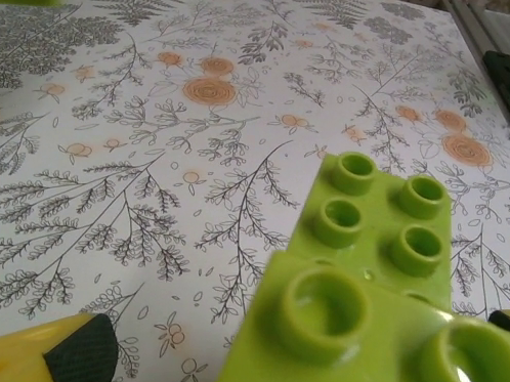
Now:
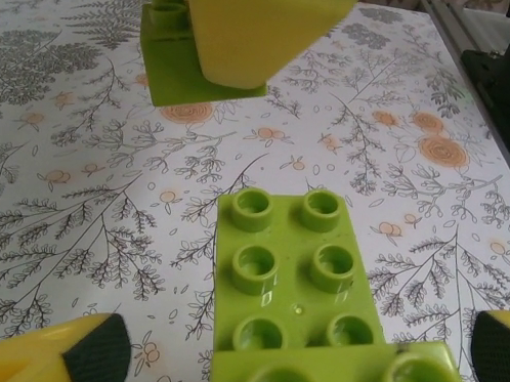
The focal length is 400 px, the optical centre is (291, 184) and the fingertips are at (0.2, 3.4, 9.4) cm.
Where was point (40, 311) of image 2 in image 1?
[62, 285]
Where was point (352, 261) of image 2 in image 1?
[440, 248]
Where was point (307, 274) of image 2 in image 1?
[386, 253]
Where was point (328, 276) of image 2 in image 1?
[411, 254]
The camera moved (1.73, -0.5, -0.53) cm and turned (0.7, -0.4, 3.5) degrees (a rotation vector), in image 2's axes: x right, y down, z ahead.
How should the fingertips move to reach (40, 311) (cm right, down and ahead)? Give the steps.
Same point in image 1: (62, 285)
Lens distortion: small
Corrected for the turn = (62, 285) rotated by (-0.7, 0.4, -3.5) degrees = (72, 304)
Shift in x = 72 - 40 = 32 px
Pixels from centre = 72 - 291 = -219 px
Depth = (focal length × move right - pixels from centre × move ahead) / shift = (400 × 1.73 - (-219) × (-0.53)) / 32 = (692 - 116.07) / 32 = 575.93 / 32 = 18.0 cm
Right of the camera = (x - centre x) × depth / focal length = (40 - 291) × 18.0 / 400 = -11.3 cm
Down from the camera = (y - centre y) × depth / focal length = (311 - 184) × 18.0 / 400 = 5.7 cm
Offset = (right, down, depth) - fingertips = (-11.3, 5.7, 18.0) - (0.2, 3.4, 9.4) = (-11.5, 2.3, 8.6) cm
If I closed now, would that point be between the fingertips? no
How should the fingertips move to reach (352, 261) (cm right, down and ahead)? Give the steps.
Same point in image 1: (440, 248)
Lens distortion: small
Corrected for the turn = (440, 248) rotated by (-0.7, 0.4, -3.5) degrees = (447, 244)
Shift in x = 447 - 352 = 95 px
Pixels from centre = 447 - 291 = 156 px
Depth = (focal length × move right - pixels from centre × move ahead) / shift = (400 × 1.73 - 156 × (-0.53)) / 95 = (692 - (-82.68)) / 95 = 774.68 / 95 = 8.2 cm
Right of the camera = (x - centre x) × depth / focal length = (352 - 291) × 8.2 / 400 = 1.3 cm
Down from the camera = (y - centre y) × depth / focal length = (261 - 184) × 8.2 / 400 = 1.6 cm
Offset = (right, down, depth) - fingertips = (1.3, 1.6, 8.2) - (0.2, 3.4, 9.4) = (1.1, -1.8, -1.2) cm
If I closed now, would that point be between the fingertips? no
